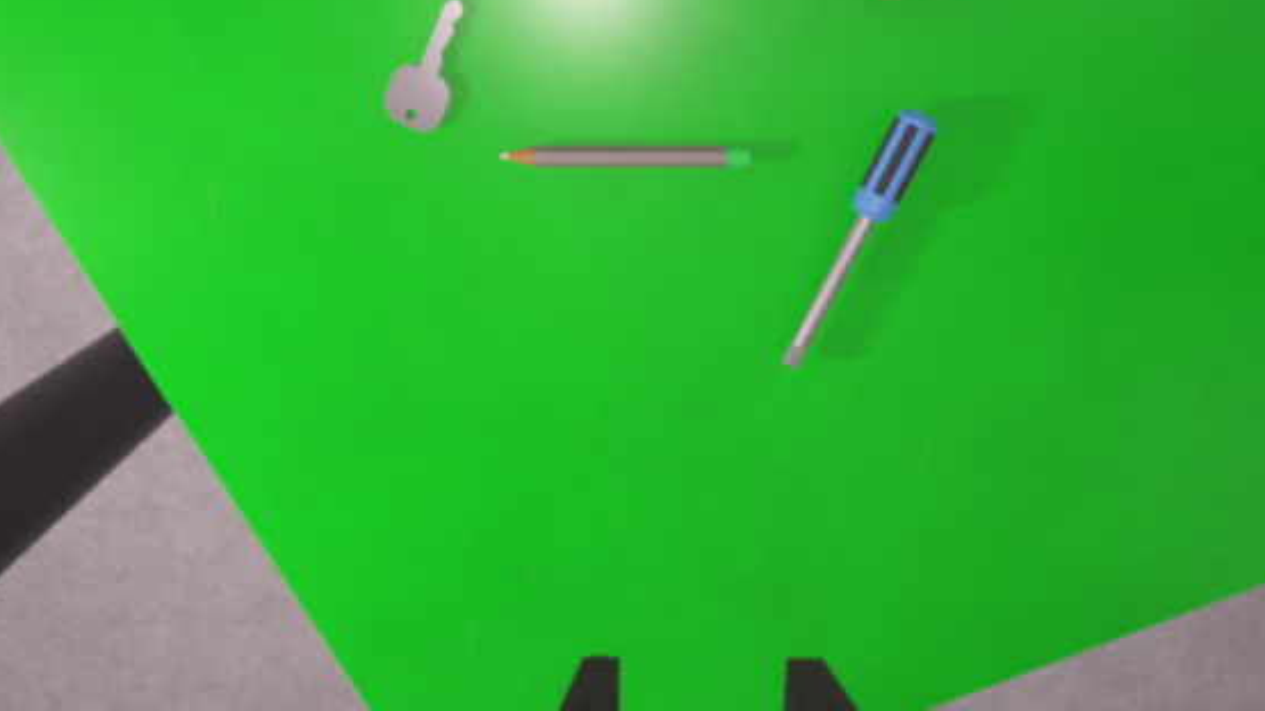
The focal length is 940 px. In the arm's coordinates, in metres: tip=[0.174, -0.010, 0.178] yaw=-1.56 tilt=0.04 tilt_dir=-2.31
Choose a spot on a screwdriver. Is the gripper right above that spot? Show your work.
Screwdriver: at (871, 208)
Spot straight below the gripper: (641, 244)
Error right in the picture ≈ 0.091 m
Error up in the picture ≈ 0.020 m
Picture right, in the arm's axes = (cos(yaw), sin(yaw)) = (cos(-1.56), sin(-1.56)) = (0.011, -1.000)
Picture up, in the arm's axes = (-sin(yaw), cos(yaw)) = (1.000, 0.011)
Move = error right × picture right + error up × picture up = 0.091 × (0.011, -1.000) + 0.020 × (1.000, 0.011) = (0.021, -0.091) m
Goal = tip + move = (0.174, -0.010) + (0.021, -0.091) = (0.195, -0.101) m
Length of the move = √(0.021² + (-0.091)²) = 0.093 m
Lined up (within 0.02 m)? 0.093 ≥ 0.02, so no
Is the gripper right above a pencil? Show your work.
Pencil: at (632, 156)
Spot straight below the gripper: (641, 244)
Error right in the picture ≈ -0.005 m
Error up in the picture ≈ 0.038 m
Picture right, in the arm's axes = (cos(yaw), sin(yaw)) = (cos(-1.56), sin(-1.56)) = (0.011, -1.000)
Picture up, in the arm's axes = (-sin(yaw), cos(yaw)) = (1.000, 0.011)
Move = error right × picture right + error up × picture up = -0.005 × (0.011, -1.000) + 0.038 × (1.000, 0.011) = (0.038, 0.005) m
Goal = tip + move = (0.174, -0.010) + (0.038, 0.005) = (0.212, -0.005) m
Length of the move = √(0.038² + 0.005²) = 0.038 m
Lined up (within 0.02 m)? 0.038 ≥ 0.02, so no
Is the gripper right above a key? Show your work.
Key: at (425, 80)
Spot straight below the gripper: (641, 244)
Error right in the picture ≈ -0.086 m
Error up in the picture ≈ 0.066 m
Picture right, in the arm's axes = (cos(yaw), sin(yaw)) = (cos(-1.56), sin(-1.56)) = (0.011, -1.000)
Picture up, in the arm's axes = (-sin(yaw), cos(yaw)) = (1.000, 0.011)
Move = error right × picture right + error up × picture up = -0.086 × (0.011, -1.000) + 0.066 × (1.000, 0.011) = (0.065, 0.087) m
Goal = tip + move = (0.174, -0.010) + (0.065, 0.087) = (0.239, 0.077) m
Length of the move = √(0.065² + 0.087²) = 0.109 m
Lined up (within 0.02 m)? 0.109 ≥ 0.02, so no
